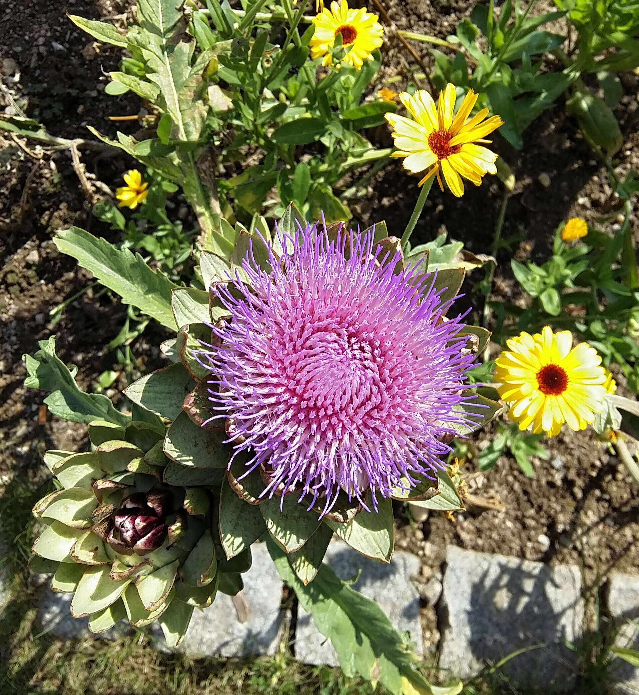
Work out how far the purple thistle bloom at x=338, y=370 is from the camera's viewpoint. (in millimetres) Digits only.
430

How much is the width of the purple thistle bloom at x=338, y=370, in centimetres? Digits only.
15.2

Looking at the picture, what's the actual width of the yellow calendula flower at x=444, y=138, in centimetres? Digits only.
6.2

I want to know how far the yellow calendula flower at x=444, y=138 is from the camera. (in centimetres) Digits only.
45.5

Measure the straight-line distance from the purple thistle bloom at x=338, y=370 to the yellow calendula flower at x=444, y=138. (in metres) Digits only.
0.151

